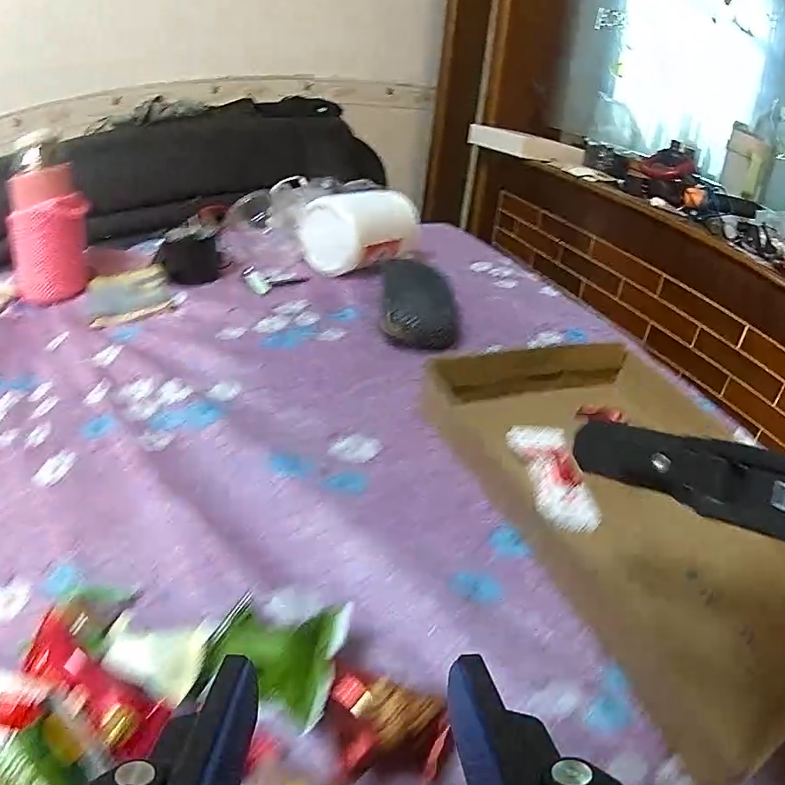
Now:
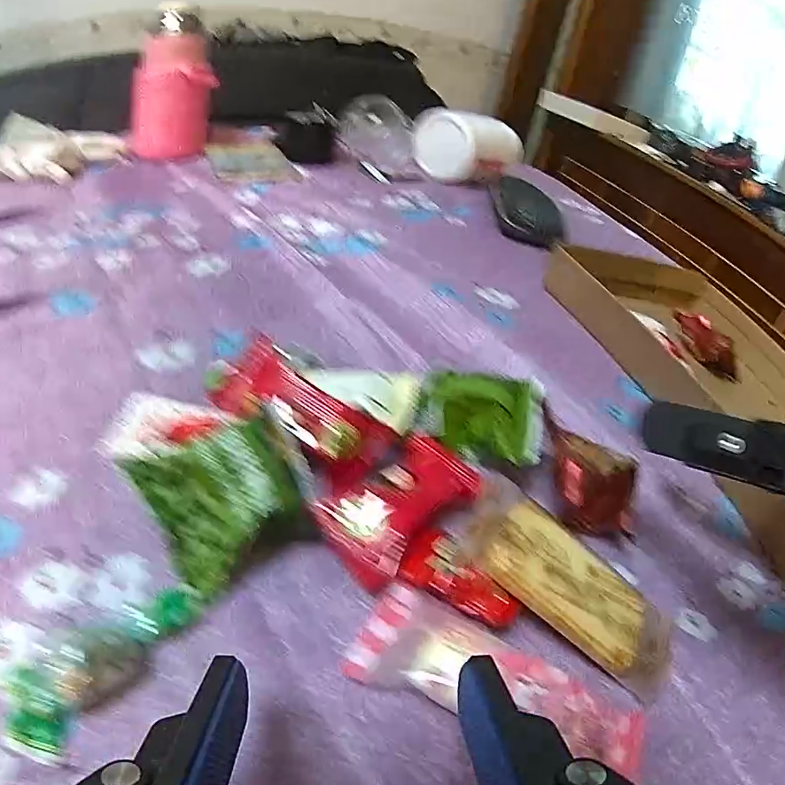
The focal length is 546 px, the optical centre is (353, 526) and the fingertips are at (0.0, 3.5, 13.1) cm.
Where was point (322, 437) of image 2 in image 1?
[102, 726]
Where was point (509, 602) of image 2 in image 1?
out of view
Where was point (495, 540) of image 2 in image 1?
out of view
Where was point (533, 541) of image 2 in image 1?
out of view
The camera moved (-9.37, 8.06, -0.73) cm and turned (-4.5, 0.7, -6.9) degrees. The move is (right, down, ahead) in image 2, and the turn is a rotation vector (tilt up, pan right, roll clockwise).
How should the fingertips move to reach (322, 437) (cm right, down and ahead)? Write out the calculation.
Same point in image 1: (102, 726)
Lens distortion: too large to triangulate
Depth ≈ 19.3 cm
Right of the camera = (x - centre x) * depth / focal length = (322 - 353) * 19.3 / 546 = -1.1 cm
Down from the camera = (y - centre y) * depth / focal length = (437 - 526) * 19.3 / 546 = -3.1 cm
From the fingertips = (right, down, depth) - fingertips = (-1.1, -3.1, 19.3) - (0.0, 3.5, 13.1) = (-1.1, -6.6, 6.2) cm
Would the fingertips close on that exact spot? no
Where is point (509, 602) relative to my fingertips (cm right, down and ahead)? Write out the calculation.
Same point in image 1: out of view, so can't triangulate
Depth ≈ 17.4 cm
Right of the camera ≈ 5.2 cm
Down from the camera ≈ 2.5 cm
From the fingertips = (right, down, depth) - fingertips = (5.2, 2.5, 17.4) - (0.0, 3.5, 13.1) = (5.2, -1.0, 4.3) cm
Would the fingertips close on that exact spot? no
